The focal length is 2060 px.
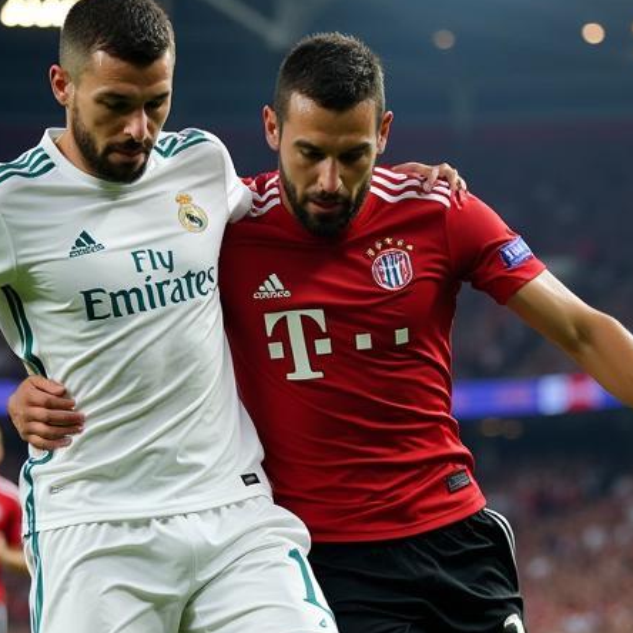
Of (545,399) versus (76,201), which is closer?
(76,201)

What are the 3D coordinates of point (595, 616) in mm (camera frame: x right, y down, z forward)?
(5193, 5580, 38114)

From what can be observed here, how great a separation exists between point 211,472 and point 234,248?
62cm

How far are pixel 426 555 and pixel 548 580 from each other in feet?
118

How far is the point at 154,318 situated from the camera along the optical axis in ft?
16.4

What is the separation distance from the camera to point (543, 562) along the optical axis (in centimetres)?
4126

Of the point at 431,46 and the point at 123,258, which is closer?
the point at 123,258

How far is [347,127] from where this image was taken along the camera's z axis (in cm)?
494

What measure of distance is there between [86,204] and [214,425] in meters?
0.62

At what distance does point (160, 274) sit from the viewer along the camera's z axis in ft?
16.5

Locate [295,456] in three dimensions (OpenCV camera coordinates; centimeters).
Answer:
(-5, 35, 520)

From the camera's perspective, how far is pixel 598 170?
46.4 meters

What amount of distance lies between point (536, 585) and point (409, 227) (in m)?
36.1

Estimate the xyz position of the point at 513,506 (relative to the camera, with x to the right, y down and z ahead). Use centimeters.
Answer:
(425, 409, 4421)

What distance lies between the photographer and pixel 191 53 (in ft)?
155

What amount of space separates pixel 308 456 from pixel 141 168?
2.72ft

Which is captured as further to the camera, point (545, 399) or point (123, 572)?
point (545, 399)

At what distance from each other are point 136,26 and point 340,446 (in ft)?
3.79

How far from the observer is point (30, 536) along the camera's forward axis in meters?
5.05

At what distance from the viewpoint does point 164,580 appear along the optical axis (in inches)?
192

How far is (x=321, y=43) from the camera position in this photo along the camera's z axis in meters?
5.06
